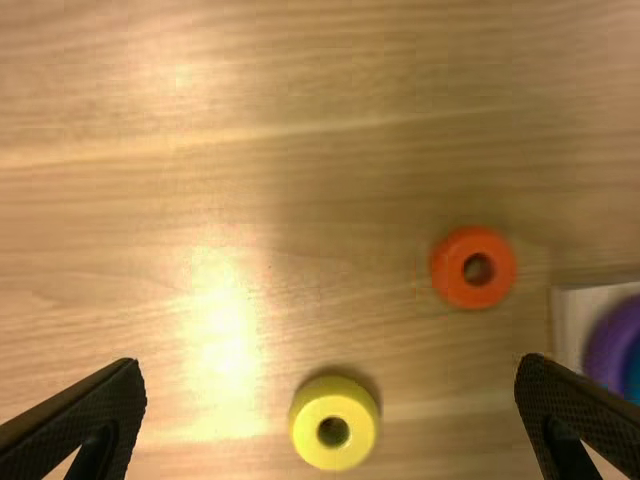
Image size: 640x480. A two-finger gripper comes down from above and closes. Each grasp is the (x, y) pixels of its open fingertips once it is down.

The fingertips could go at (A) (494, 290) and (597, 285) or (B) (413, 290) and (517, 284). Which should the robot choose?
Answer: B

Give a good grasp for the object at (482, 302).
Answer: [[439, 317], [491, 209]]

